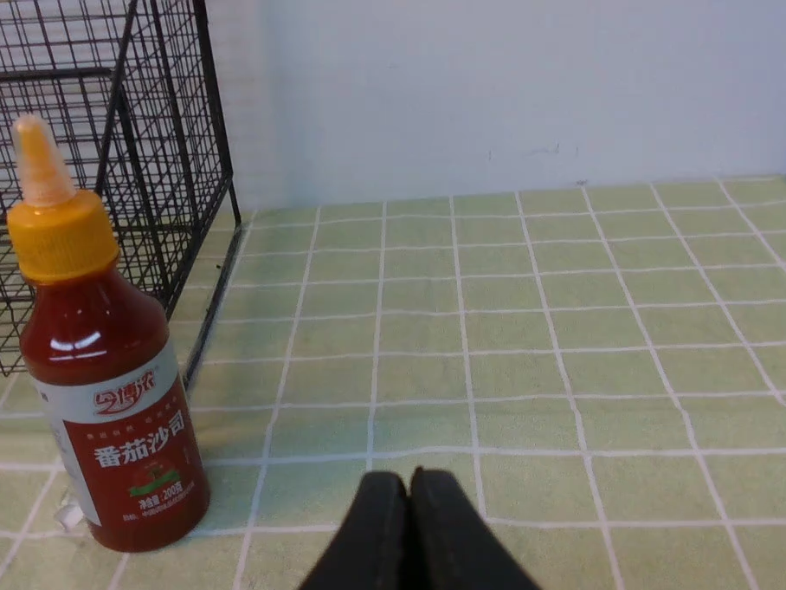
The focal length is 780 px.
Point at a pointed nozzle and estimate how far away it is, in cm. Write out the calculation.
Pixel: (44, 164)
Opposite edges: (19, 117), (54, 205)
Size in the image = sqrt((54 - 19)^2 + (205 - 117)^2) = 95 px
True size ≈ 2.9 cm
Depth = focal length * true size / size in the image = 780 * 2.9 / 95 = 23.8 cm
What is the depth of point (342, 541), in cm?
8.5
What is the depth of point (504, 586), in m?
0.07
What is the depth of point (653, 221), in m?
0.53
